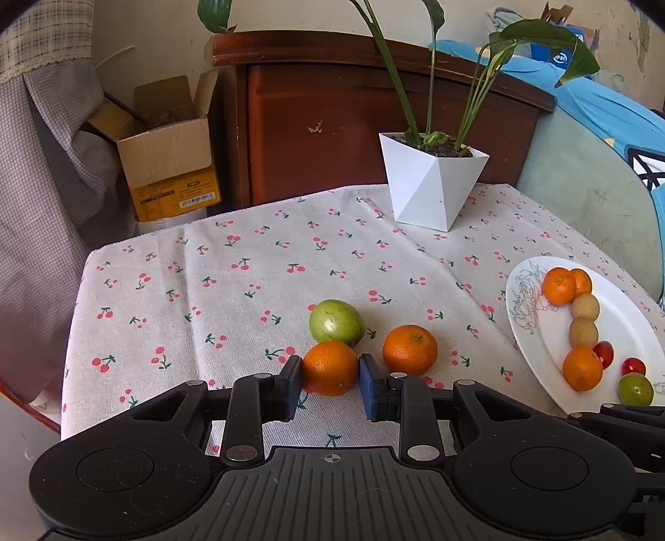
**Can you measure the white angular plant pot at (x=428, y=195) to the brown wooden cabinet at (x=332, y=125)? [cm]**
11.7 cm.

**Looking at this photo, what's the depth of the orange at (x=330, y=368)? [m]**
0.139 m.

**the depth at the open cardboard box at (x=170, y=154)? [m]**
0.331 m.

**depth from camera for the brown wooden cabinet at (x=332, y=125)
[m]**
0.279 m.

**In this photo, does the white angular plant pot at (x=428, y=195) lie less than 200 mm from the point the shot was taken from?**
No.

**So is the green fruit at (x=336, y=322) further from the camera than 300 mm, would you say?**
No.

